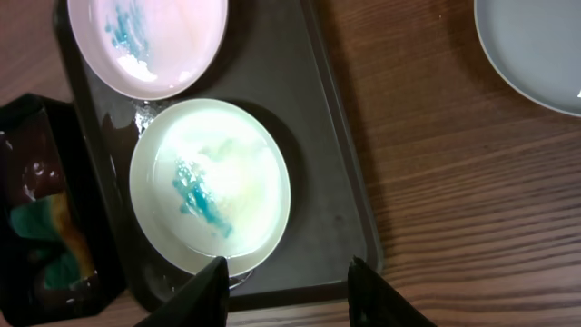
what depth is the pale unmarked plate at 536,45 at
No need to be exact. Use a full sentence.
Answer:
Relative to the camera, the pale unmarked plate at 536,45 sits at a depth of 228 mm.
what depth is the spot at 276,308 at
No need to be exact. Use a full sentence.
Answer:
Relative to the camera, the spot at 276,308 sits at a depth of 315 mm.
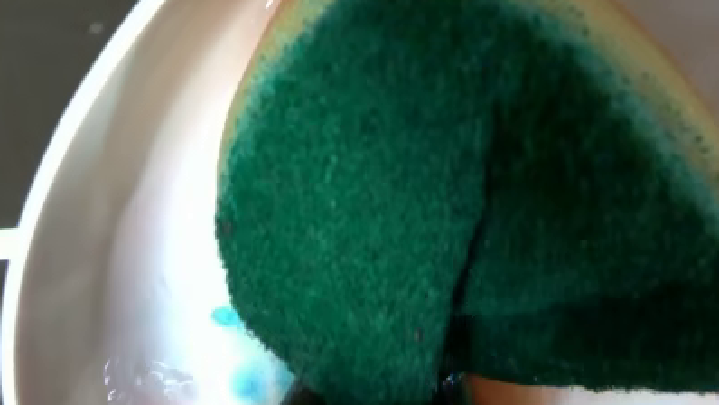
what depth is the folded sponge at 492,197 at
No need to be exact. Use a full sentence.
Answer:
Relative to the camera, the folded sponge at 492,197 sits at a depth of 69 mm.
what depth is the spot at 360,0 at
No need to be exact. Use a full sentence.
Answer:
Relative to the camera, the spot at 360,0 sits at a depth of 65 mm.
